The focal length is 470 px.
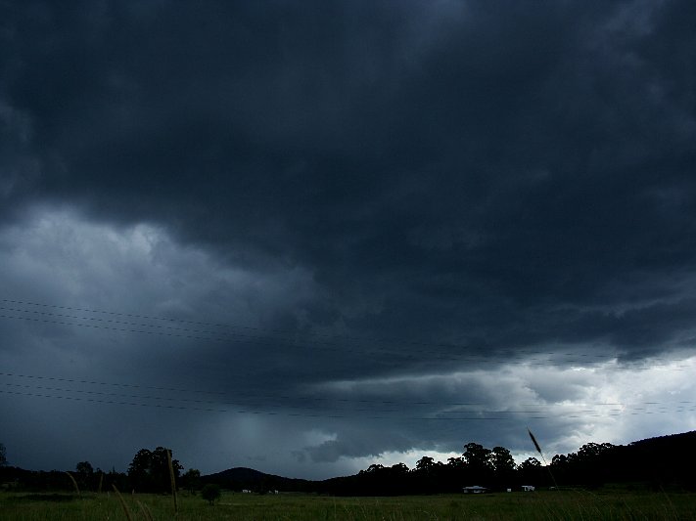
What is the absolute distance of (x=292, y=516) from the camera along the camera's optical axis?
3828 cm

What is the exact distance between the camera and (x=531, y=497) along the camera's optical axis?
74.5 metres

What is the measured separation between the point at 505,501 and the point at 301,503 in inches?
1156

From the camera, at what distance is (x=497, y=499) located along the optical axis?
77.3 m

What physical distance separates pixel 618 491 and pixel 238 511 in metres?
61.0

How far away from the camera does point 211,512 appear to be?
3734 cm

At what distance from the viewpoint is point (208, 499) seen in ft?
253

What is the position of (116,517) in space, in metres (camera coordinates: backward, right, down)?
(-14.09, -6.92, 7.64)

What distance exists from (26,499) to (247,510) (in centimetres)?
3074

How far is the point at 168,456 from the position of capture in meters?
2.64

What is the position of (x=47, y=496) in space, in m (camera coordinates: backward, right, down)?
(-61.25, -38.99, 30.47)

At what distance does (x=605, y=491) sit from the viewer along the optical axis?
77671mm

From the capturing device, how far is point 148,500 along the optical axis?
50.6m

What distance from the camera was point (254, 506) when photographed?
61416 millimetres

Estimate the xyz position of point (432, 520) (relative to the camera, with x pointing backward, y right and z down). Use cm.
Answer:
(-902, 159, 491)
